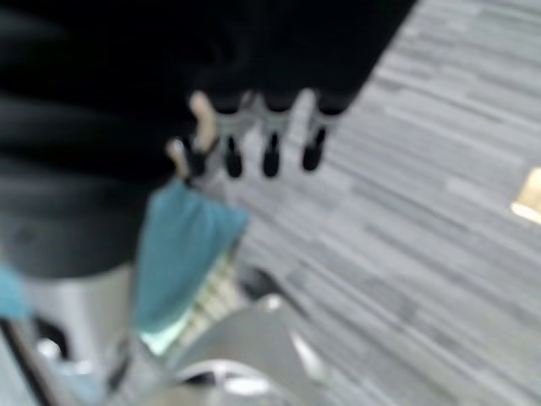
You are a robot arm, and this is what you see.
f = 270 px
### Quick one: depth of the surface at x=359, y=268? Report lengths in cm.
57.8 cm

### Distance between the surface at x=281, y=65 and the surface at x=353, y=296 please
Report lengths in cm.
56.8 cm

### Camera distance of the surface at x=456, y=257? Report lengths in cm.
54.2 cm

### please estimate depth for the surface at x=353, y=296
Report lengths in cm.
56.1 cm

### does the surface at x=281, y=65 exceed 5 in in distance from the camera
Nope

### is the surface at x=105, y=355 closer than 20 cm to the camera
Yep

